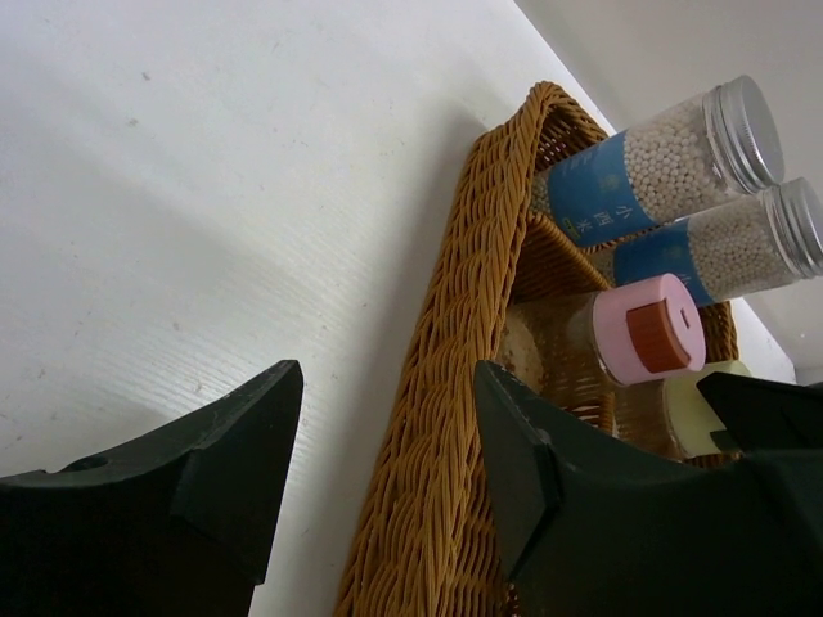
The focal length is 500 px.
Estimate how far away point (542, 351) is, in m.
0.25
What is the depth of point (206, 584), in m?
0.08
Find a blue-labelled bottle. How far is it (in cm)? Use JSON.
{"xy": [755, 243], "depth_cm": 28.0}
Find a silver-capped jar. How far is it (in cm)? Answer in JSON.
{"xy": [710, 151], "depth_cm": 24.4}
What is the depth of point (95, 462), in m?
0.08
